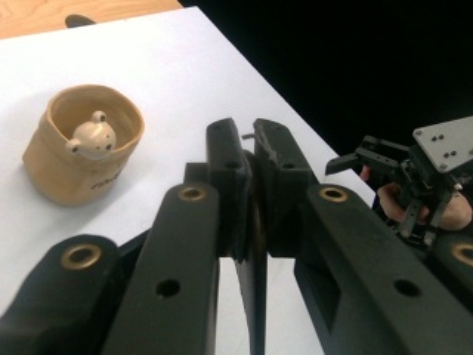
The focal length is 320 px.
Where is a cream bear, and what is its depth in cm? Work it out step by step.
Location: (90, 144)
Edges: (79, 154), (109, 125)
Size in pixels = √((109 - 79)² + (154 - 125)²) = 42 px
True size ≈ 2.8 cm
Distance = focal length · true size / size in pixels = 320 · 2.8 / 42 = 21.3 cm
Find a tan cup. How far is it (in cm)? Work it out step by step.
Location: (71, 178)
Edges: (50, 197), (112, 89)
Size in pixels = √((112 - 50)² + (197 - 89)²) = 125 px
True size ≈ 10.4 cm
Distance = focal length · true size / size in pixels = 320 · 10.4 / 125 = 26.6 cm
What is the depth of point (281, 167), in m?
0.087
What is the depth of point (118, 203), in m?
0.313
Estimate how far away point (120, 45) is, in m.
0.432
